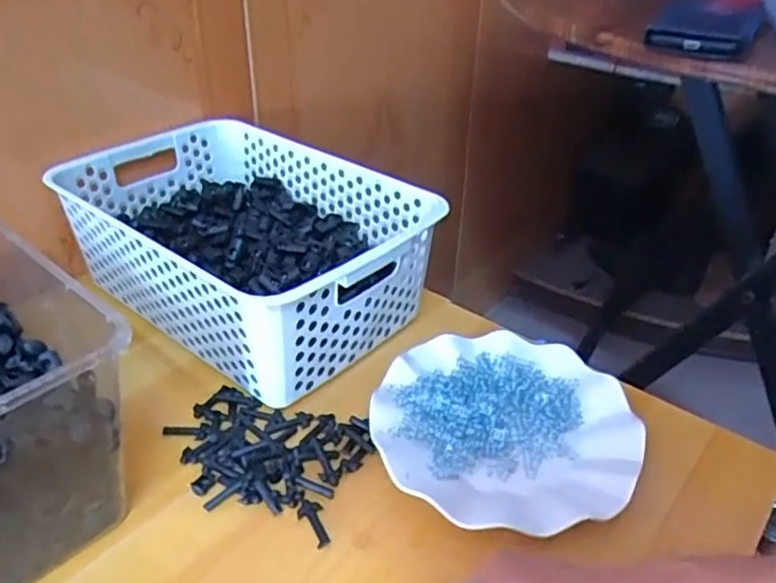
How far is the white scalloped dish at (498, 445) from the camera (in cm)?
46.9
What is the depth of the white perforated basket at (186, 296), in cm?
58.0
